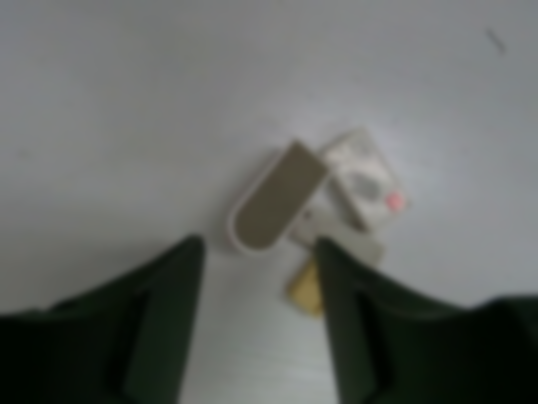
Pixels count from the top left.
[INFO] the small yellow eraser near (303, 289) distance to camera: 18.3 centimeters
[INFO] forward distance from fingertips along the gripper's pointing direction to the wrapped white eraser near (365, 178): 4.5 centimeters
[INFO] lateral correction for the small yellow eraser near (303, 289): 2.3 centimeters right
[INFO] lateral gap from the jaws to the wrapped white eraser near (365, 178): 5.8 centimeters right
